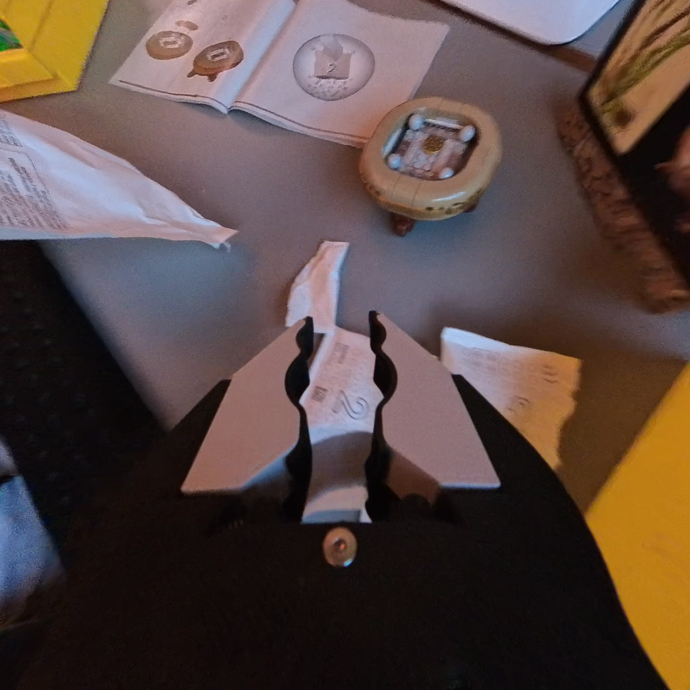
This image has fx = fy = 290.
A string stretched from pixel x=546, y=465 to pixel x=22, y=102 would measure 67.2 cm.
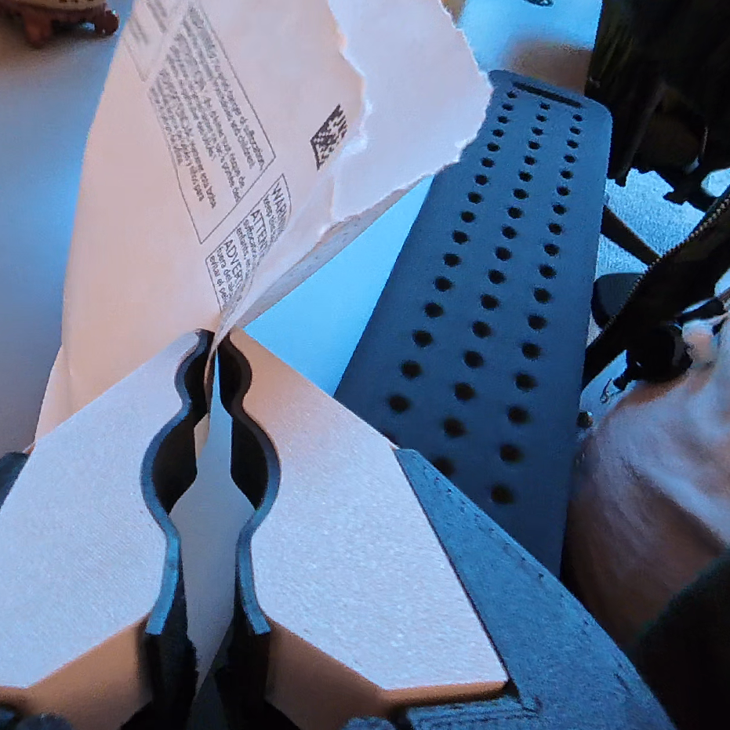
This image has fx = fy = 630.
A string stretched from pixel x=402, y=498 to pixel x=172, y=277 would measure 8.4 cm.
